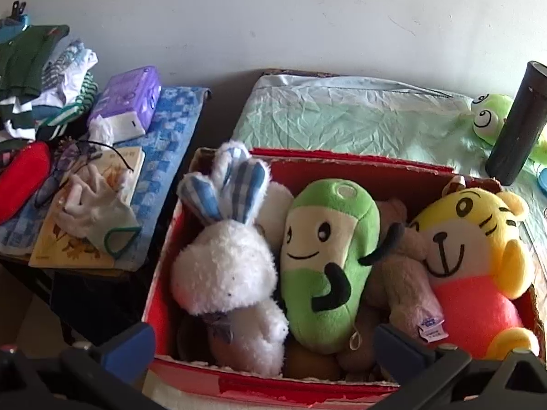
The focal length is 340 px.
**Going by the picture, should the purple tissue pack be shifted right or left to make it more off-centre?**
Left.

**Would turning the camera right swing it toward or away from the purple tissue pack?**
Away from.

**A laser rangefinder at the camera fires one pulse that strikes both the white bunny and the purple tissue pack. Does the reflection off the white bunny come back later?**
No.

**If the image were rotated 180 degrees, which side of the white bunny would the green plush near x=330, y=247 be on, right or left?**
Left.

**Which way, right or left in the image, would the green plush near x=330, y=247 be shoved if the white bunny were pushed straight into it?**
Right.

